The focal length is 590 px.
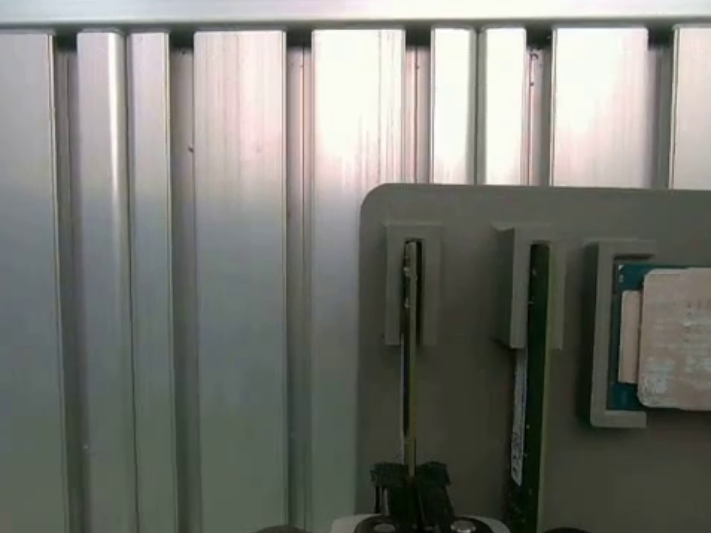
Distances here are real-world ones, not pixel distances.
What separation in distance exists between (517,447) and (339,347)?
0.218 ft

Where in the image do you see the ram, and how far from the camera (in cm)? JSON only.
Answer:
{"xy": [410, 344], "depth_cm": 16.7}

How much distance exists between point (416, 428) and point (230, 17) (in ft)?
0.49

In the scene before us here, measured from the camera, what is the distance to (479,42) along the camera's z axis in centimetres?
19.9

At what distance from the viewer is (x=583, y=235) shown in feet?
0.61

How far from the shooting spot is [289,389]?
203 millimetres

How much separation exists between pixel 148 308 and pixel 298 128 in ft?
0.27

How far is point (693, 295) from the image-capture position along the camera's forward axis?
0.566 feet

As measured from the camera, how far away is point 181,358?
20.5 centimetres

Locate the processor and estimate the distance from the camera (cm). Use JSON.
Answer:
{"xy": [704, 335], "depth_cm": 17.2}

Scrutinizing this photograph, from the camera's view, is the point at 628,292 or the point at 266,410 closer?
the point at 628,292

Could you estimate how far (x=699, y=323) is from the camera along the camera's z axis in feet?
0.57

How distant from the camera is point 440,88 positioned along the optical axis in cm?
19.9

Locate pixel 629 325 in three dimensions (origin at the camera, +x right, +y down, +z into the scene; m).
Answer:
(0.084, 0.018, 0.176)

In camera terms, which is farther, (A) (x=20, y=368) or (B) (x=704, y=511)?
(A) (x=20, y=368)

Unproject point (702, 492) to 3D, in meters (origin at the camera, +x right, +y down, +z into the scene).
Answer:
(0.114, 0.074, 0.184)

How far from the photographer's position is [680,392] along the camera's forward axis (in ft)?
0.57

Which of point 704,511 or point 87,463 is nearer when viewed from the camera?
point 704,511

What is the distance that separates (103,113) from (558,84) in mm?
154
